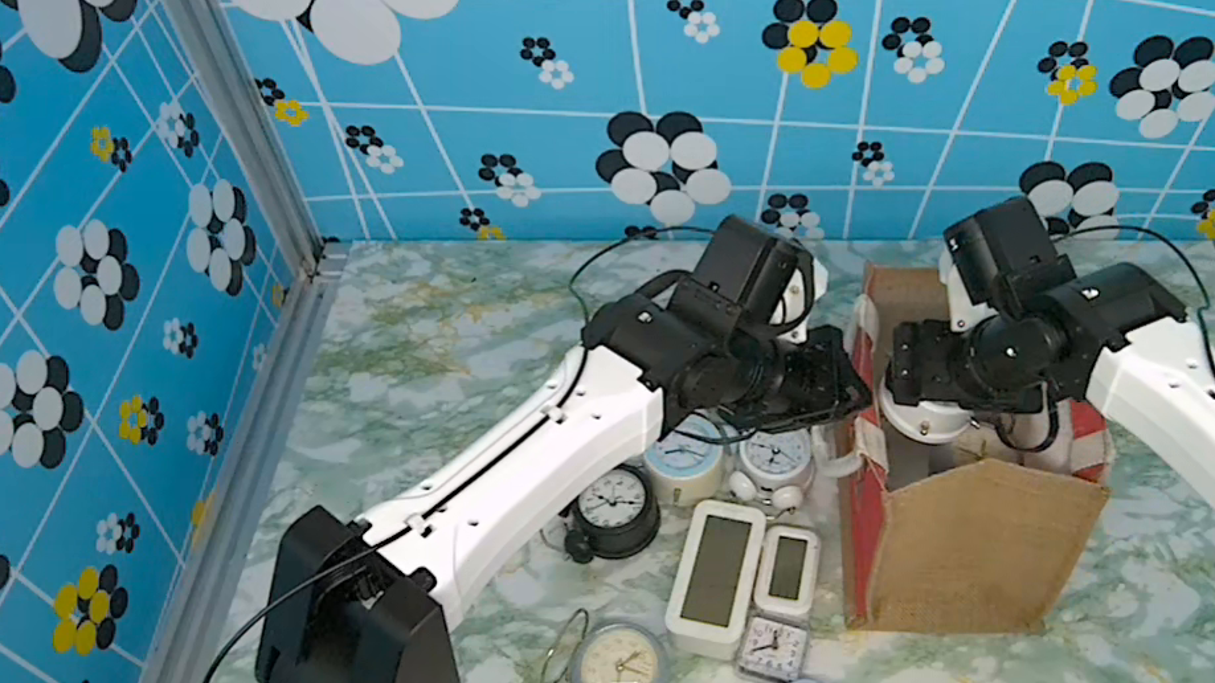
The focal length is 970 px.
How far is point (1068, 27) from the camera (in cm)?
103.6
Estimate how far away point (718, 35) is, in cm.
105.1
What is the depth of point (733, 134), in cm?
115.5
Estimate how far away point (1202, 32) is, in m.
1.035
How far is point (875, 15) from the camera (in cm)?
103.4
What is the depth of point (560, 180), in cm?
119.7
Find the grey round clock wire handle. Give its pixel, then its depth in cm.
(616, 670), 84.7 cm
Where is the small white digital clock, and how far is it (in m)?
(786, 584), 0.916 m
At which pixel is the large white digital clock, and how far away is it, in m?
(711, 605), 0.891 m
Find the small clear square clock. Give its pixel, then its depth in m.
(770, 649), 0.881 m
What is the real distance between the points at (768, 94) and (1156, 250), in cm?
54.0
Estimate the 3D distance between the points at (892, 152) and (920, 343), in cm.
47.1
